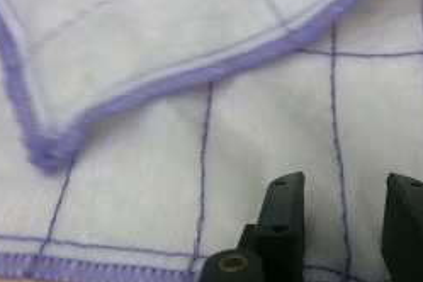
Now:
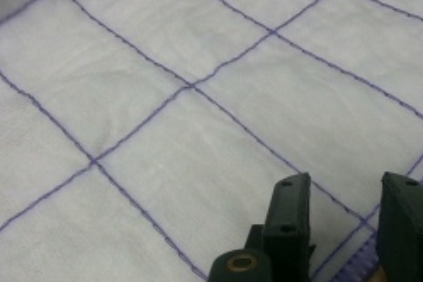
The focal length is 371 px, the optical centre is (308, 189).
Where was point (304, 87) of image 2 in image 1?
[235, 126]
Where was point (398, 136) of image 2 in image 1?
[334, 193]
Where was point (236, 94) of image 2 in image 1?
[156, 132]
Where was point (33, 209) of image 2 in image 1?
out of view
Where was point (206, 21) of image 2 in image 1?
[127, 33]
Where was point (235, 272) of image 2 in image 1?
on the gripper
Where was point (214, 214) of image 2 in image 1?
out of view
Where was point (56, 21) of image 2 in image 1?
out of view
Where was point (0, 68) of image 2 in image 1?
out of view
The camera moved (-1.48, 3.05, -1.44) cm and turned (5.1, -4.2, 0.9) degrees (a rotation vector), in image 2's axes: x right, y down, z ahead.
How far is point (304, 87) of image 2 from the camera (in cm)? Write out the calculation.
Match in image 1: (235, 126)
Lens distortion: small
Without the rotation = (235, 126) rotated by (-5.1, 4.2, -0.9) degrees = (263, 161)
Shift in y = 161 - 87 = 74 px
Pixels from centre = 161 - 189 = -28 px
Depth = (focal length * move down - pixels from centre * move ahead) / shift = (371 * 3.05 - (-28) * (-1.44)) / 74 = (1131.55 - 40.32) / 74 = 1091.23 / 74 = 14.7 cm
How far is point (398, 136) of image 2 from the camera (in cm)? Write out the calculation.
Match in image 1: (334, 193)
Lens distortion: small
Without the rotation = (334, 193) rotated by (-5.1, 4.2, -0.9) degrees = (362, 226)
Shift in y = 226 - 136 = 90 px
Pixels from centre = 226 - 189 = 37 px
Depth = (focal length * move down - pixels from centre * move ahead) / shift = (371 * 3.05 - 37 * (-1.44)) / 90 = (1131.55 - (-53.28)) / 90 = 1184.83 / 90 = 13.2 cm
